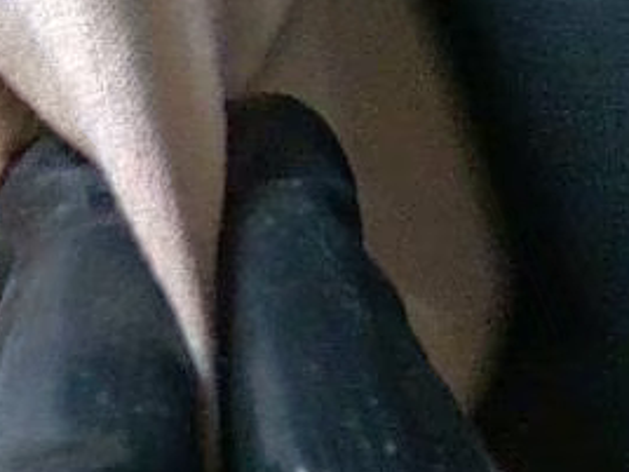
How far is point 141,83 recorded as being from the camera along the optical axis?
6.3 cm

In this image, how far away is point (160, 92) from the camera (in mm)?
63

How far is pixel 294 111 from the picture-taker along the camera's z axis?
0.247 ft

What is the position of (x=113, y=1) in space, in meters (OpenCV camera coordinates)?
(-0.014, -0.016, 0.063)

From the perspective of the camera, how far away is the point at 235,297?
0.061 metres

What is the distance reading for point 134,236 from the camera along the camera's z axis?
6.2cm

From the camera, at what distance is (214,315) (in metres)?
0.061

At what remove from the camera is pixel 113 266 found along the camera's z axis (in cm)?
5.9

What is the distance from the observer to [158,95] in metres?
0.063

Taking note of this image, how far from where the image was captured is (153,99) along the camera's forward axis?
0.206ft
